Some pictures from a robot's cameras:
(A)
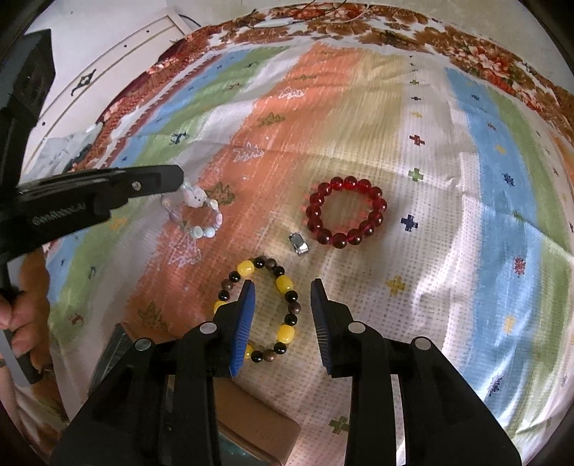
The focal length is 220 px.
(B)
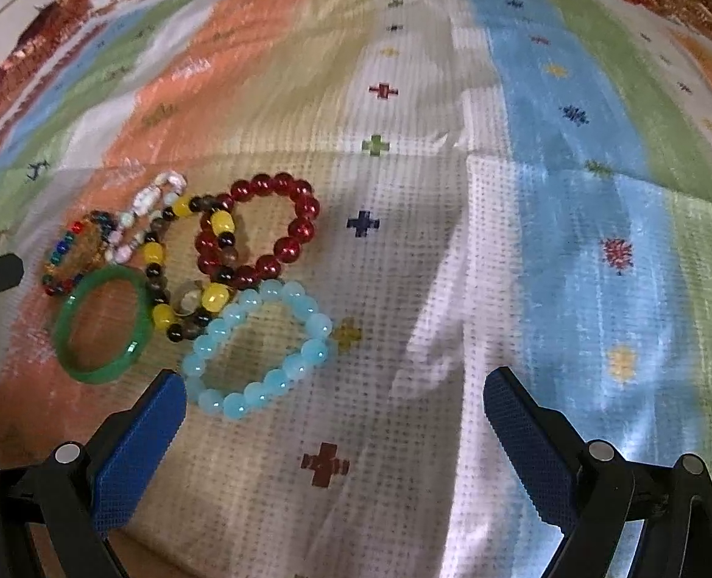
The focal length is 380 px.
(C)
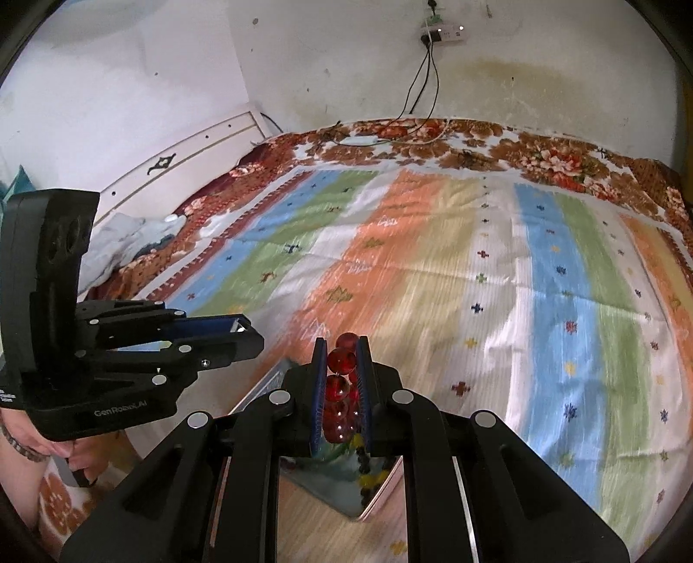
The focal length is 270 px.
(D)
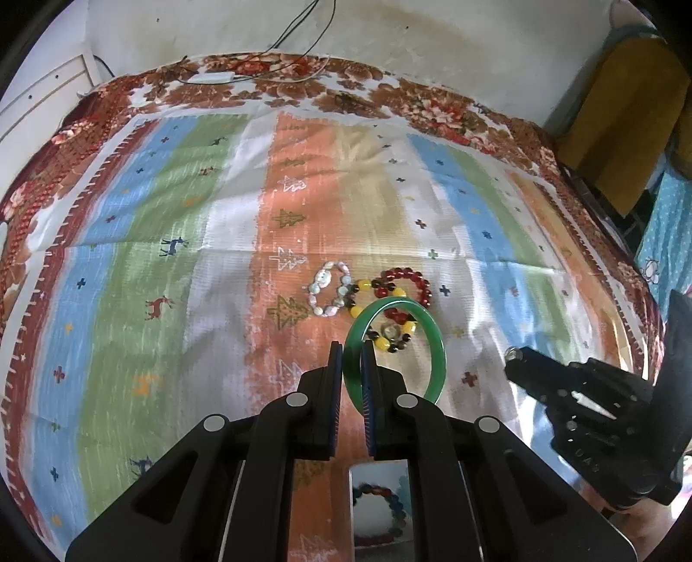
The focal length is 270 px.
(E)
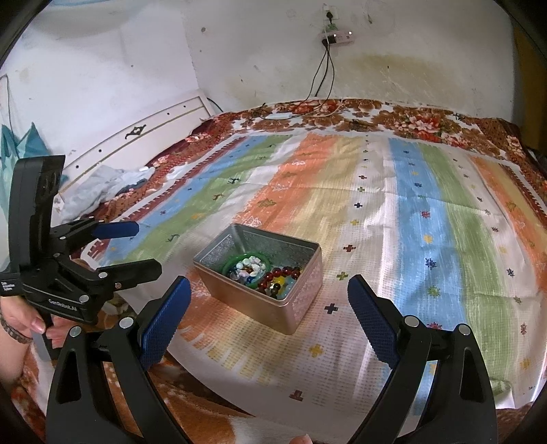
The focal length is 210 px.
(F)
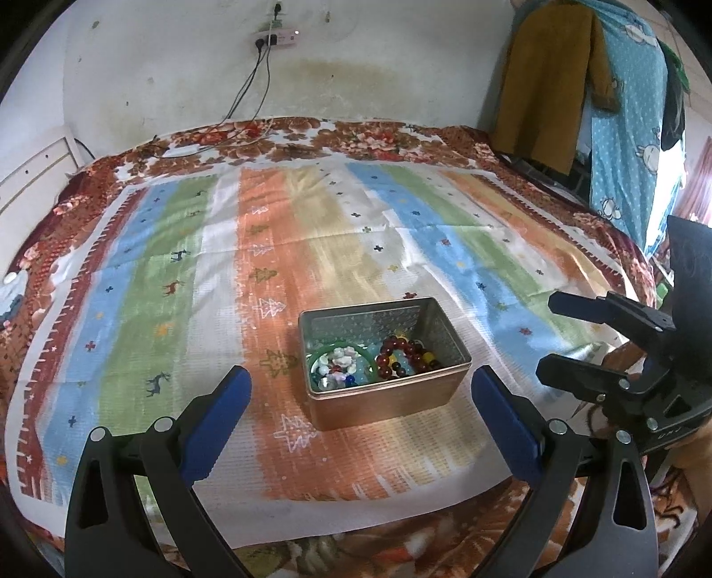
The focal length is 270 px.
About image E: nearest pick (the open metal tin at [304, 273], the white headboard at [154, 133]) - The open metal tin
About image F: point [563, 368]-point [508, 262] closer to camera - Point [563, 368]
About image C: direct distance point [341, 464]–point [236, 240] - 50.6 cm
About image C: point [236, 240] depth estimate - 56.3 cm
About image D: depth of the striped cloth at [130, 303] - 21.2 cm
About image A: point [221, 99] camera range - 33.1 cm
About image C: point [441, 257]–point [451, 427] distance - 36.4 cm
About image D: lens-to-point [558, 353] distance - 32.3 cm
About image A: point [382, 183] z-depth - 19.5 cm
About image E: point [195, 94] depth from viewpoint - 119.0 cm
